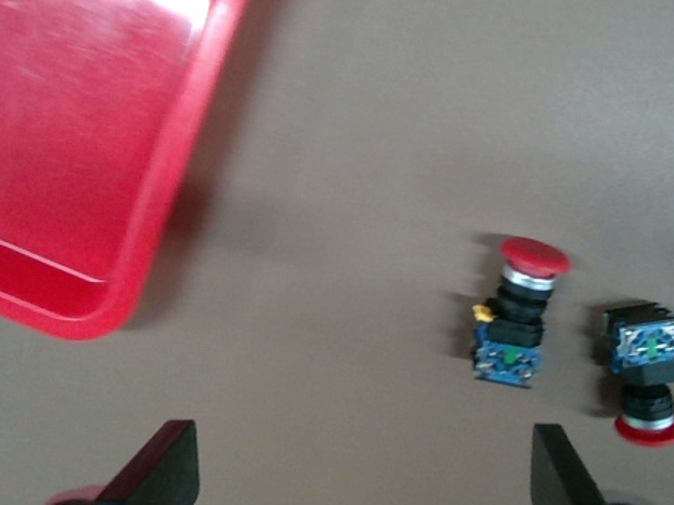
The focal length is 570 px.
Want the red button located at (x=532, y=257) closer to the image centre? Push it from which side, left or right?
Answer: Right.
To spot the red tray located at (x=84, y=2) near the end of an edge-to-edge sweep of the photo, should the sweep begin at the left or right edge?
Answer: Right.
